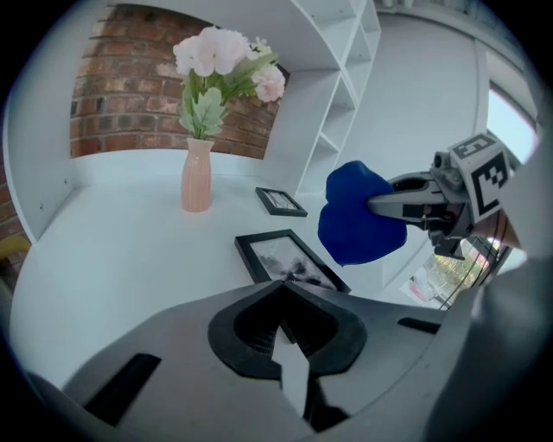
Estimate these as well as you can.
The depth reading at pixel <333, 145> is fifty-one centimetres.
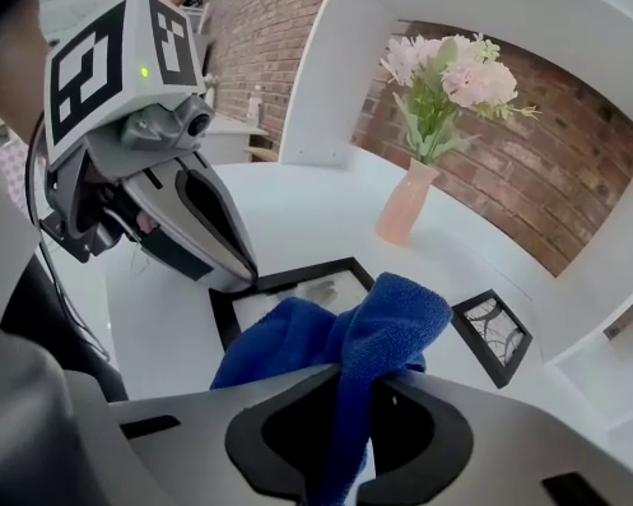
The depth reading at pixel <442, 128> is eighteen centimetres.
